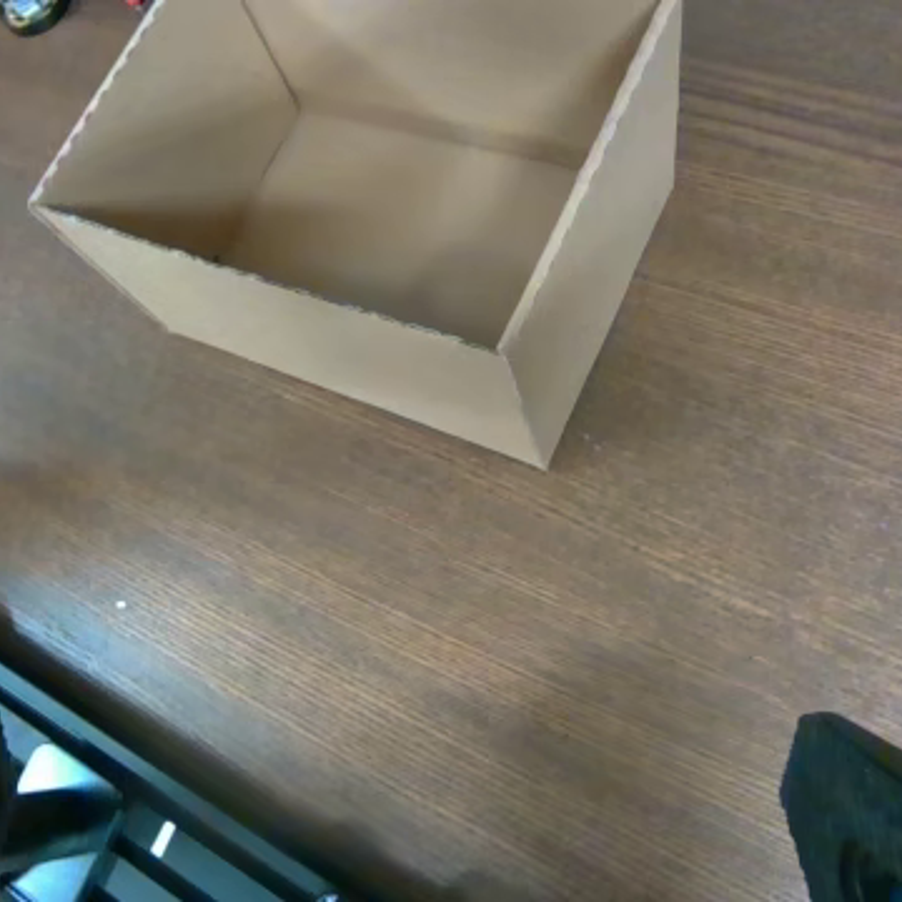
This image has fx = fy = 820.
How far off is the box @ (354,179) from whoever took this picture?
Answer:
Along the camera's viewing axis, the box is 15 in out.
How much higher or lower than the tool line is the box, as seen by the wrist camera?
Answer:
The gripper's vertical error to the box, expressed in its own frame, is 1 in up.
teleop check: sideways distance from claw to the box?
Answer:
Compared with the fingertips, the box sits off to the side by 1 in to the left.
